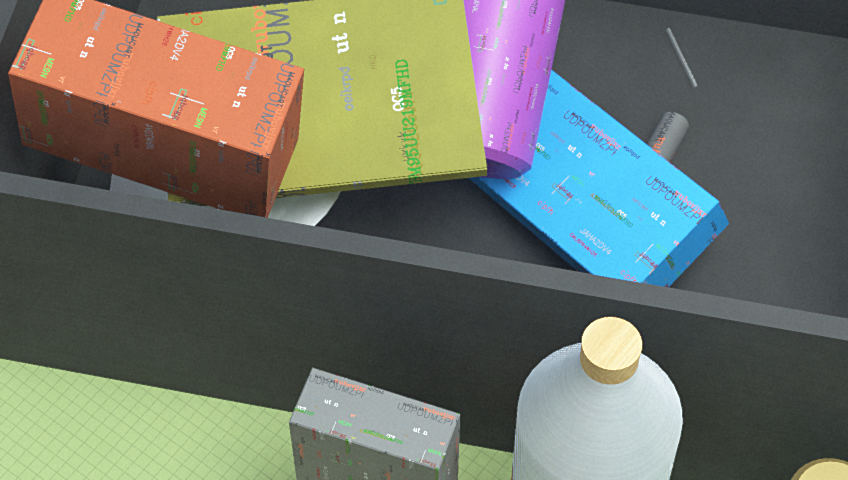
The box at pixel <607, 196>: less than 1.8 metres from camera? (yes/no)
yes

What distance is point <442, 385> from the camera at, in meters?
1.22 metres

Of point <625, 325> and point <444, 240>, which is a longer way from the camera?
point <444, 240>

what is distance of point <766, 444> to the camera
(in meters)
1.19 metres

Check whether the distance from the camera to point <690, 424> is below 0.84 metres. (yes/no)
no

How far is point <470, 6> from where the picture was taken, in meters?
1.27 metres

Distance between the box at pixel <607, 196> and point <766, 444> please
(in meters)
0.21 metres

